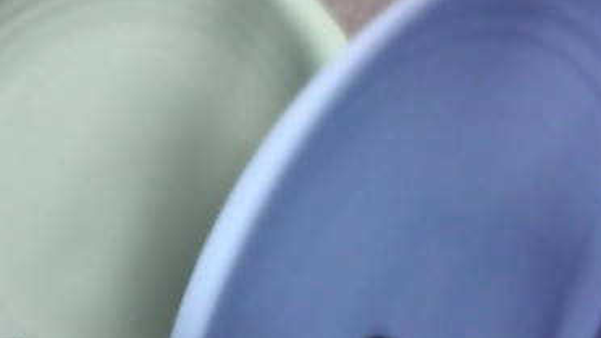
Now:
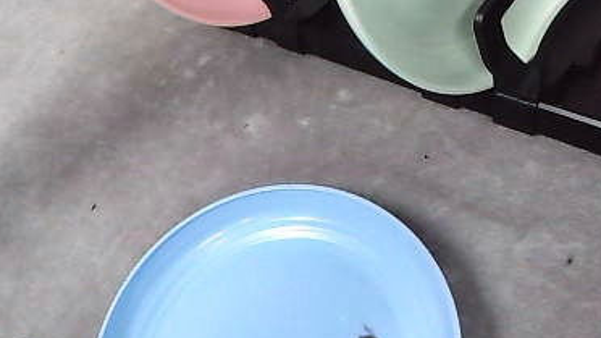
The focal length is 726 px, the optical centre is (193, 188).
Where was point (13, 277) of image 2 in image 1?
out of view
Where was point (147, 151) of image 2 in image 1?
out of view
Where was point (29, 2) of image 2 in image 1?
out of view
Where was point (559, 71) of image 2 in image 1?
out of view
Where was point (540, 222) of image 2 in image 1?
out of view
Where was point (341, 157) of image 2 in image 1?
out of view
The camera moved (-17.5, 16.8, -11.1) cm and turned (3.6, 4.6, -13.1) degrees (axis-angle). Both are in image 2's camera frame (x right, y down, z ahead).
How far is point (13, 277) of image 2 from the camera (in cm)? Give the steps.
In image 1: out of view, so can't triangulate
Estimated depth ≈ 51.3 cm
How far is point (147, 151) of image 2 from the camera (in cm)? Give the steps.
In image 1: out of view, so can't triangulate
Estimated depth ≈ 52.1 cm
